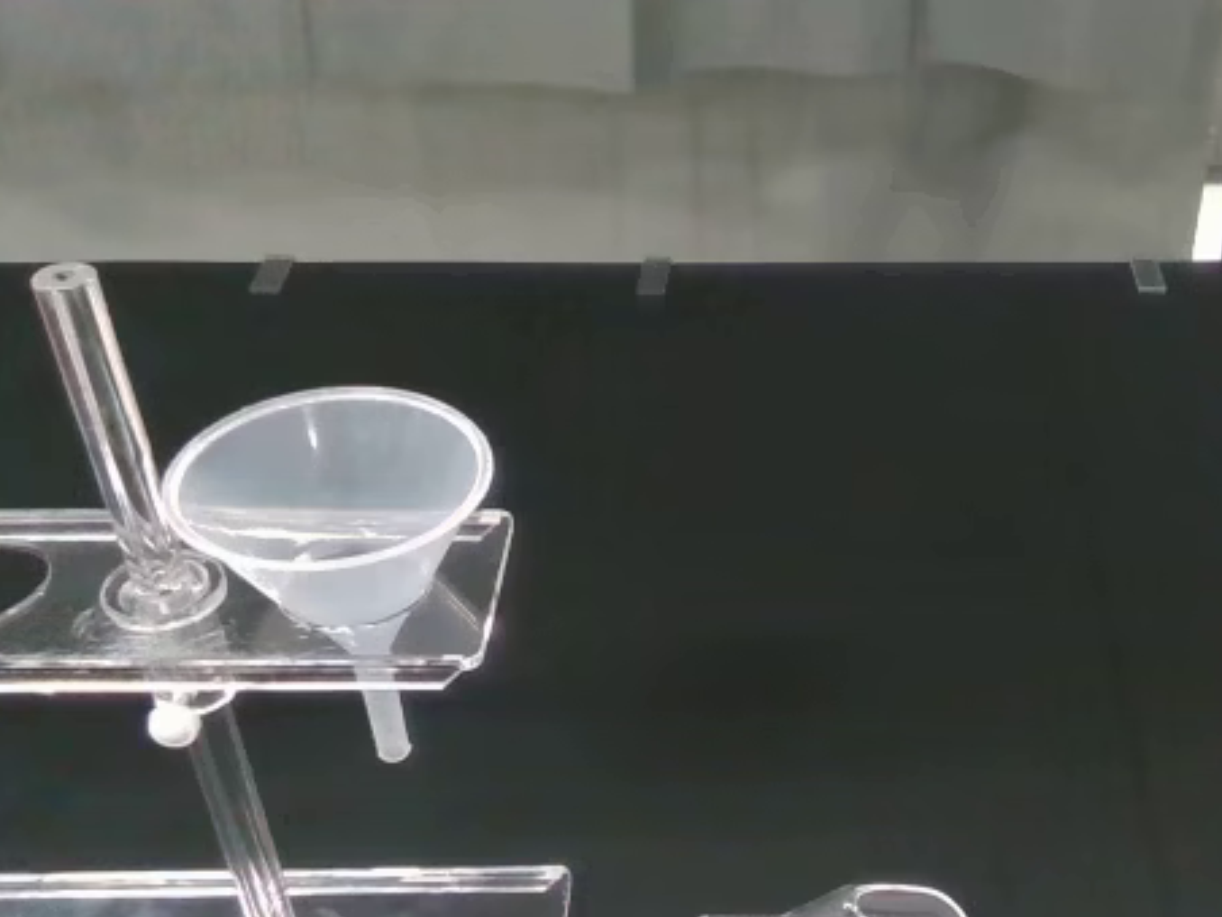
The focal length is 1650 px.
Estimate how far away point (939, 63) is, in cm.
131.7
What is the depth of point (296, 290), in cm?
100.6
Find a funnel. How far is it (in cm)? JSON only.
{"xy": [331, 504], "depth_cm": 49.2}
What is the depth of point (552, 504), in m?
0.842
